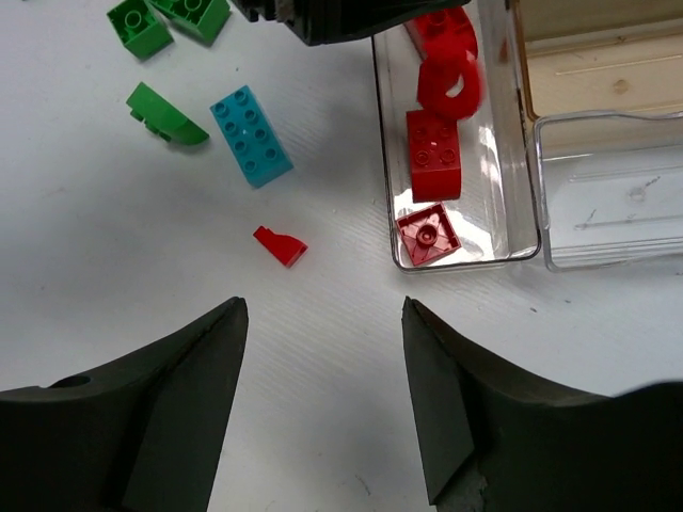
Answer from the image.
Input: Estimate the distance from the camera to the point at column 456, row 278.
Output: 28.0 centimetres
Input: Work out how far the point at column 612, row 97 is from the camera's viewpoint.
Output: 27.2 centimetres
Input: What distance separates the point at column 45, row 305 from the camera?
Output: 32.3 centimetres
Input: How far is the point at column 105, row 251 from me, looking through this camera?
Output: 31.9 centimetres
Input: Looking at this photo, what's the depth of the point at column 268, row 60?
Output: 31.1 centimetres
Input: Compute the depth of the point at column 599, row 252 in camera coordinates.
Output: 26.7 centimetres
